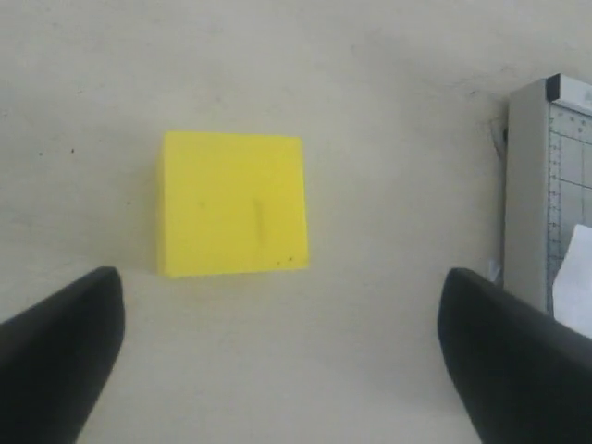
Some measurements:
How big is the gap between the gripper tips and the yellow cube @ 231,203? [centimetres]
7.8
